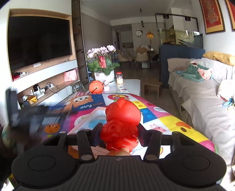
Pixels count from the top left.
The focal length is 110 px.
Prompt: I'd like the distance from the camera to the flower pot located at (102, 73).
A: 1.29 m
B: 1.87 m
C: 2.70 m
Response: A

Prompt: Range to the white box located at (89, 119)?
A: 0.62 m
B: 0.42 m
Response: B

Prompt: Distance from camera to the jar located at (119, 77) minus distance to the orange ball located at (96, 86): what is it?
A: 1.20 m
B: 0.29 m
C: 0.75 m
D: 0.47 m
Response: B

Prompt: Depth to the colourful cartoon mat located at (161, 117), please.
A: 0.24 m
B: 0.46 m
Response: B

